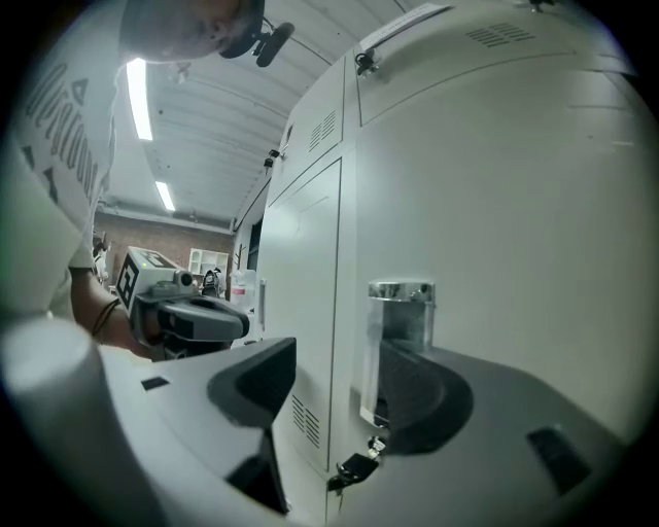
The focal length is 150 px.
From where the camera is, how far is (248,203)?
114.41 inches

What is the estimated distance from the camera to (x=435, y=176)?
87 millimetres

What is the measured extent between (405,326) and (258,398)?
0.329ft

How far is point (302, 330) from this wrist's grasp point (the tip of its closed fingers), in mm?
88

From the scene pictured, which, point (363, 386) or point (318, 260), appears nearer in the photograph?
point (363, 386)

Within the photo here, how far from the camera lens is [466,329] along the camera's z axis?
6.3cm

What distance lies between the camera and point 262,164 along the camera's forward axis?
78.93 inches

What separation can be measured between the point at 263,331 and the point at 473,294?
33.7 cm

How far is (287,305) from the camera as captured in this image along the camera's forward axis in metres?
0.217

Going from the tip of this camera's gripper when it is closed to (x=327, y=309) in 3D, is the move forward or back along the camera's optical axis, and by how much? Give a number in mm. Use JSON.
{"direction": "forward", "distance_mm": 45}

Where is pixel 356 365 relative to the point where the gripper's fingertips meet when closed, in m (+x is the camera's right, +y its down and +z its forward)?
(0.026, 0.034, 0.009)

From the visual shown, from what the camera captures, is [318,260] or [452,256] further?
[318,260]

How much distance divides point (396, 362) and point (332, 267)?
103 millimetres

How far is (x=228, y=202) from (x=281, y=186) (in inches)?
147.84

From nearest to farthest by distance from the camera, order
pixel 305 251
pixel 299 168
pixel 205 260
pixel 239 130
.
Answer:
1. pixel 305 251
2. pixel 299 168
3. pixel 239 130
4. pixel 205 260

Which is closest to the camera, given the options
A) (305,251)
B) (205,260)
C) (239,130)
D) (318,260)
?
(318,260)

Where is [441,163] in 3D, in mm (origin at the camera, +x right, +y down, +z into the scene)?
(74, -68, 83)

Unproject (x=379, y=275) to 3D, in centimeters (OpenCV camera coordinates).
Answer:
(3.7, 1.1, 12.3)

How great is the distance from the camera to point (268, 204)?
36.8 centimetres

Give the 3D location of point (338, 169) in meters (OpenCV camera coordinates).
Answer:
(0.006, -0.111, 0.170)

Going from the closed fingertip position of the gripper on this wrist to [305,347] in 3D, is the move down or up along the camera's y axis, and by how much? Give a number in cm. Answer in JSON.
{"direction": "down", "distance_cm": 5.1}

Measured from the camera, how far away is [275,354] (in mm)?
71

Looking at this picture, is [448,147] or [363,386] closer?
[448,147]

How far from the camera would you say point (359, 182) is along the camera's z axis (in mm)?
141

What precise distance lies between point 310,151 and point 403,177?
0.204m

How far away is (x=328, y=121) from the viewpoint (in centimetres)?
20.8

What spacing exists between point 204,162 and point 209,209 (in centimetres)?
191.3
